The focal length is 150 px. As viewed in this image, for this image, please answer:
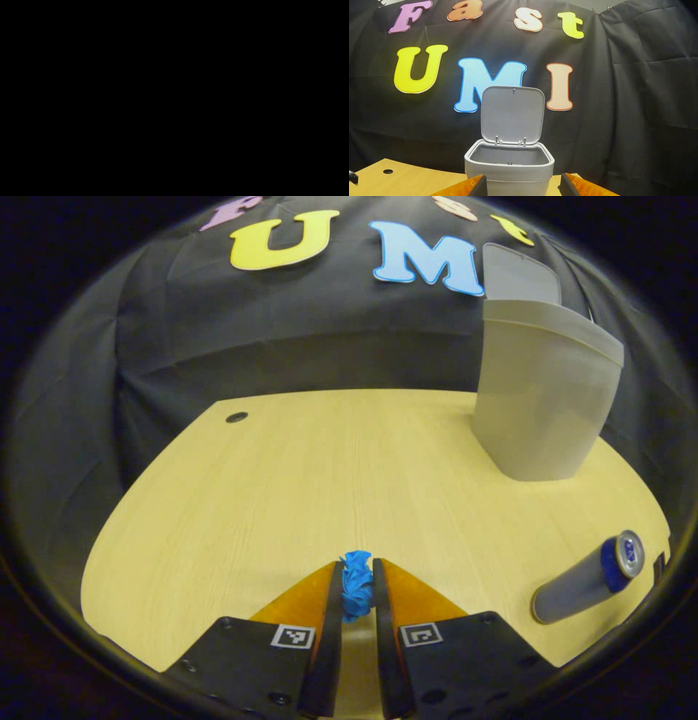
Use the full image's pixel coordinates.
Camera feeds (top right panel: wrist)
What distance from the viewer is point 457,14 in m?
0.729

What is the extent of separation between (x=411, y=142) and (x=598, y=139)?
1067mm

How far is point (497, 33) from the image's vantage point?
2.540 ft

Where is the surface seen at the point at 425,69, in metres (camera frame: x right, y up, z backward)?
(-0.502, 0.183, -0.639)

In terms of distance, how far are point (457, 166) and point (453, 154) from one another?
80 mm

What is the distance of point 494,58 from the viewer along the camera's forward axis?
750 millimetres

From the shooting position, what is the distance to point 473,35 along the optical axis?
2.423ft

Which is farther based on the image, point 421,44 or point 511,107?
point 421,44

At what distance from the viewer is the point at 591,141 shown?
791mm

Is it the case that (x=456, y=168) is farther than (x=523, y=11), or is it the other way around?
(x=523, y=11)

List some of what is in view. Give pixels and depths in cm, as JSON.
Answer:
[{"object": "garbage bin", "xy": [508, 189], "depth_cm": 26.7}, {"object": "lid", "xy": [512, 114], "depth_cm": 45.9}]

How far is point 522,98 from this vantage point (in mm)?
459

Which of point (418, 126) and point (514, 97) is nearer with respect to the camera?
point (514, 97)

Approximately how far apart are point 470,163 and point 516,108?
0.802 feet

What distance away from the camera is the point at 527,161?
45.9 centimetres

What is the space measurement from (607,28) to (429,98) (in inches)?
51.99

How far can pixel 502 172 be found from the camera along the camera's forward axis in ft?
0.870

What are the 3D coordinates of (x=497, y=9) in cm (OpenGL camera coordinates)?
(-16.4, 65.8, -80.3)
